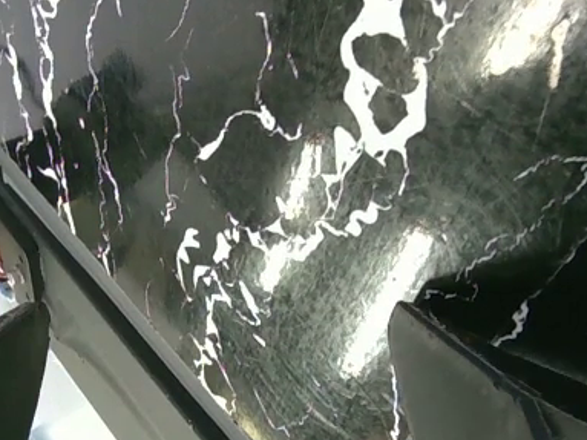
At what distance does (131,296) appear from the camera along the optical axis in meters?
0.287

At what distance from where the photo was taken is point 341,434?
0.200m

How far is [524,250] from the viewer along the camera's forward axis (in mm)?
125

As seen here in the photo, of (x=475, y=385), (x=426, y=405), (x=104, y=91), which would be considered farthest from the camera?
(x=104, y=91)

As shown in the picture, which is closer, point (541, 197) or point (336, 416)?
point (541, 197)

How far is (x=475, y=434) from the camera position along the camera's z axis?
10.3 centimetres

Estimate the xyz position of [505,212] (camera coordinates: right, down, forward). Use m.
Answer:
(0.042, -0.001, 0.125)

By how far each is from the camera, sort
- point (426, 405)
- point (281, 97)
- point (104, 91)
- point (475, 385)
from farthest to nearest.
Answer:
point (104, 91)
point (281, 97)
point (426, 405)
point (475, 385)

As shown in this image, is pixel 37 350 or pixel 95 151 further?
pixel 95 151

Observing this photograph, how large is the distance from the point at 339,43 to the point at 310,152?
1.20 inches

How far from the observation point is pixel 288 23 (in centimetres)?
14.6

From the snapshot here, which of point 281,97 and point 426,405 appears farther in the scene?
point 281,97

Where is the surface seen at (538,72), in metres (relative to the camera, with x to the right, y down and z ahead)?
(0.042, -0.025, 0.110)

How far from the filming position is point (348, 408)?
191mm

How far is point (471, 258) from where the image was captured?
0.135 meters

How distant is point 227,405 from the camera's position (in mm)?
255

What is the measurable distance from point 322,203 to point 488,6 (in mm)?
66

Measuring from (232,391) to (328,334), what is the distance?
8.2 centimetres

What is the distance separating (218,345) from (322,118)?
12.4 centimetres

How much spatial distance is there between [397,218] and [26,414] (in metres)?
0.096

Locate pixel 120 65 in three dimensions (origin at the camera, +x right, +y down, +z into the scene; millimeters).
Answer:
(-61, -55, 209)

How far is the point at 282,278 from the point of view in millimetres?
189

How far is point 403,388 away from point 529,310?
3.3 centimetres
